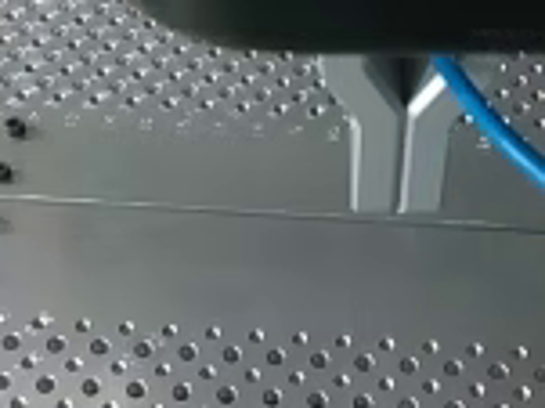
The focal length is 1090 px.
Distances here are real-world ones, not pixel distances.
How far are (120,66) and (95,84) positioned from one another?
0.019m

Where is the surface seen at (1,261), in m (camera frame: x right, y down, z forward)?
(-0.129, 0.027, 0.531)

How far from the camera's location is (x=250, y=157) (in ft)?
1.862

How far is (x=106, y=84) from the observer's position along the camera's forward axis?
599mm

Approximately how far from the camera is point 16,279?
1.723ft

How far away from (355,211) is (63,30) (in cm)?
20.7

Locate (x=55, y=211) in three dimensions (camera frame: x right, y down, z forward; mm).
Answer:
(-107, 3, 548)

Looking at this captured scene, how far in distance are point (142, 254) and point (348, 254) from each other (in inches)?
3.91

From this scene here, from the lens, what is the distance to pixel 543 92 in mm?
591

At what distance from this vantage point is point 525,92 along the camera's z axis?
0.591m

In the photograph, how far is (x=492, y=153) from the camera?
566mm

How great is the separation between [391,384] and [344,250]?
7.4 cm

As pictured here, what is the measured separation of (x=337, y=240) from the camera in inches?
21.08

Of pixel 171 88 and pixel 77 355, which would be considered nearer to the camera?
pixel 77 355

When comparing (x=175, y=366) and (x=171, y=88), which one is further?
(x=171, y=88)

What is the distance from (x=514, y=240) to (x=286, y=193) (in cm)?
11.5

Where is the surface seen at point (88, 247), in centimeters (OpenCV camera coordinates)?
(-8.9, 2.1, 53.5)

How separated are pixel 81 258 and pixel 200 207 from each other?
0.063 metres

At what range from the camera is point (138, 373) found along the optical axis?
494 mm

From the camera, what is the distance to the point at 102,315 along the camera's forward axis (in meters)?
0.513
